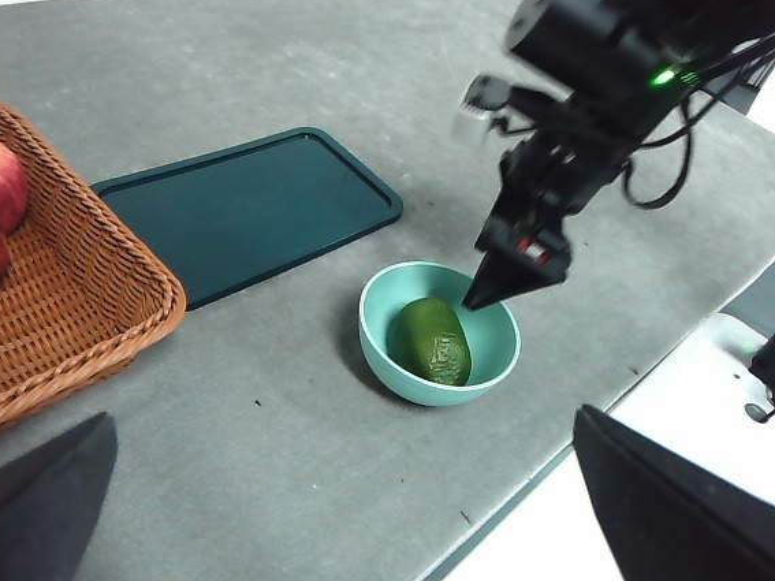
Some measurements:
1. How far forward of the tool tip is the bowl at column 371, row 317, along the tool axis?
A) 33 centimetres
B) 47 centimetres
A) 33 centimetres
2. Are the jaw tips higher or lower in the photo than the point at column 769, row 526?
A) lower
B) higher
B) higher
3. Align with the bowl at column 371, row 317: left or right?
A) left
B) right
B) right
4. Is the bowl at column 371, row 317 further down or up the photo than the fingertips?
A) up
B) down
A) up
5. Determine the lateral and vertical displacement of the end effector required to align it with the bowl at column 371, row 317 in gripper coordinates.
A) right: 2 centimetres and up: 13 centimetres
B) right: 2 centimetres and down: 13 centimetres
B) right: 2 centimetres and down: 13 centimetres
